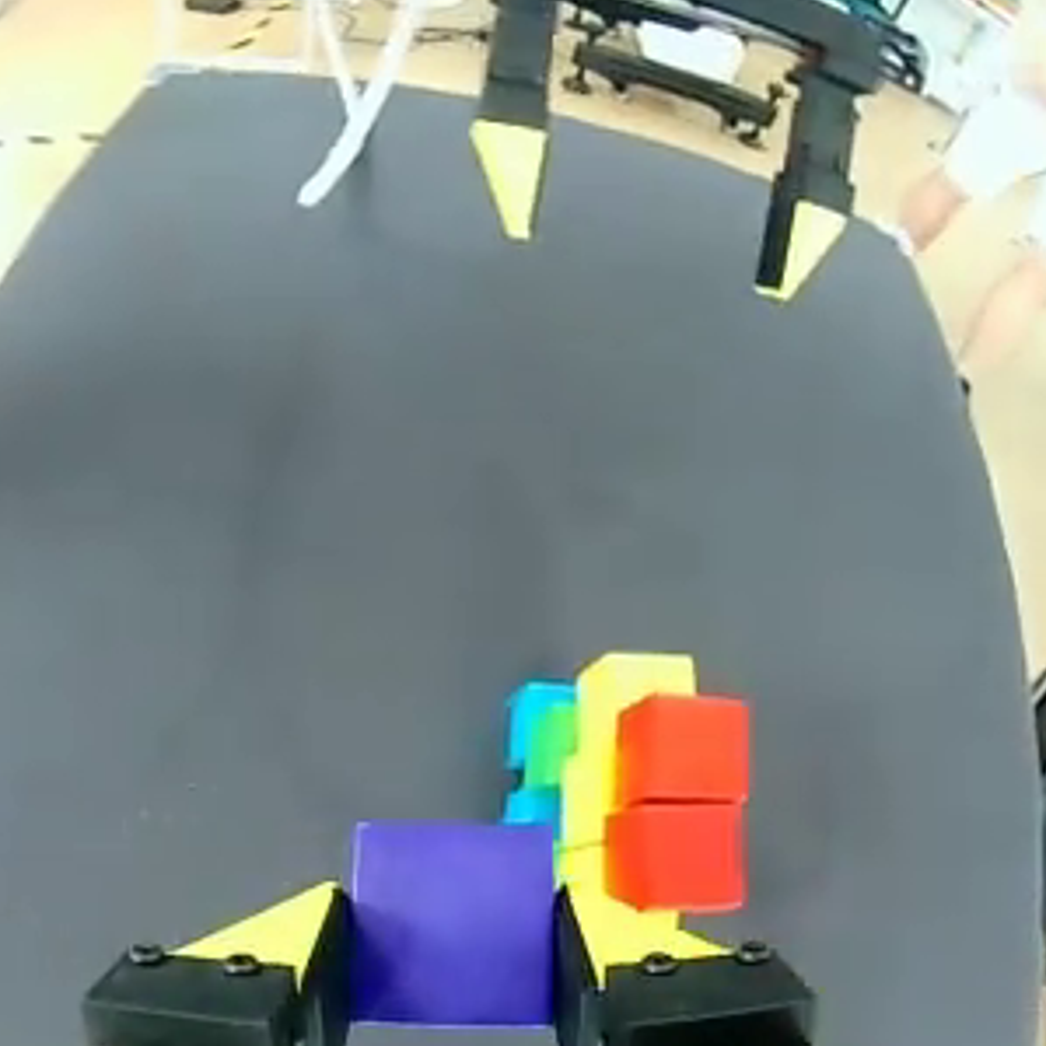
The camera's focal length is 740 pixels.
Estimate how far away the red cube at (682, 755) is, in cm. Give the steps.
Physical size ≈ 2.8 cm
Opposite edges: (682, 697), (682, 799)
Size in the image = 799 - 697 = 102 px
Depth = focal length · physical size / size in the image = 740 · 2.8 / 102 = 20.3 cm
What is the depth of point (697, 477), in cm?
38.1
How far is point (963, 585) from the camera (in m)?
0.396
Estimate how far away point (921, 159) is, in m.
2.377
